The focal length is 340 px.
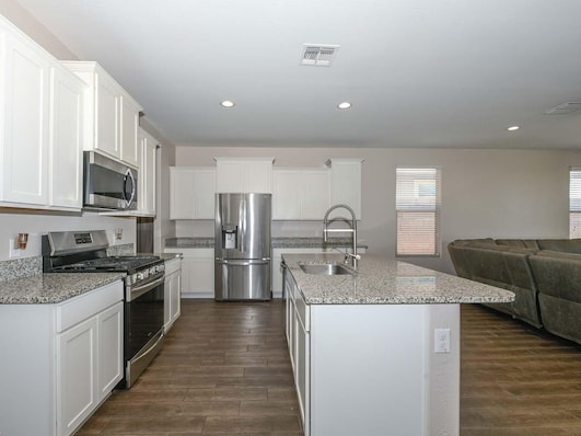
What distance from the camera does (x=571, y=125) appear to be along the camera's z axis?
4908 mm

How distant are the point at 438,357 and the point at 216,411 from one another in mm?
1439

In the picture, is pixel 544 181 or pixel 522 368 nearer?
pixel 522 368

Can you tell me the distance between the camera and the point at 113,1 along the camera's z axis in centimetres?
203

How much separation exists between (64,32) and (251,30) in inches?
53.1

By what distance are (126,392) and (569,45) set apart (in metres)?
4.19

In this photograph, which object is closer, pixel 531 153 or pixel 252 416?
pixel 252 416

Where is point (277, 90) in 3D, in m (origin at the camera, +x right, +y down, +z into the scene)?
(-0.14, -1.28, 3.43)

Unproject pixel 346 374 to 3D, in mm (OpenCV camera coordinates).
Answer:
(287, 813, 1772)

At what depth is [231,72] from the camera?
9.92 feet

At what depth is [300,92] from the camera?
3508mm

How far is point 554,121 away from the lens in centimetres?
467

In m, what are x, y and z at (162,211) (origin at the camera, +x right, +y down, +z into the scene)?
(-1.97, -0.09, 5.11)

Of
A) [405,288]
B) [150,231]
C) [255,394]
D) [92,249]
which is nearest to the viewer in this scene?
[405,288]

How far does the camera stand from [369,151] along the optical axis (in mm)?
6216

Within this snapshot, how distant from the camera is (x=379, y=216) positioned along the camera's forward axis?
623 centimetres

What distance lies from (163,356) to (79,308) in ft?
4.75

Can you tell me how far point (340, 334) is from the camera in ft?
5.85

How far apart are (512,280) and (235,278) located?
11.7 feet

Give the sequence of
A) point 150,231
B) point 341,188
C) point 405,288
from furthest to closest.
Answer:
point 341,188
point 150,231
point 405,288

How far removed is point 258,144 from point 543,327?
4.52 meters

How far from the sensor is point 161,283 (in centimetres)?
310

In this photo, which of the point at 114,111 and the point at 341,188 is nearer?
the point at 114,111
